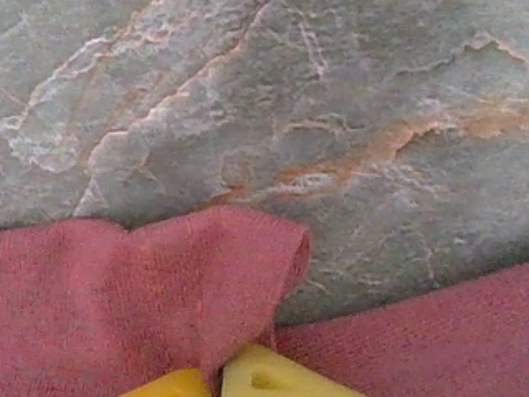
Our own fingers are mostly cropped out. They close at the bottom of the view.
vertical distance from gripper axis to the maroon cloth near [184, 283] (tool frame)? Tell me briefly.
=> Jog 1.6 cm up.
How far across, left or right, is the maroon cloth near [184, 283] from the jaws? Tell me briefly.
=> My estimate is 0.5 cm to the left.
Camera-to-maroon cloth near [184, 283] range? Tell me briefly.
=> Roughly 8.9 cm from the viewpoint.
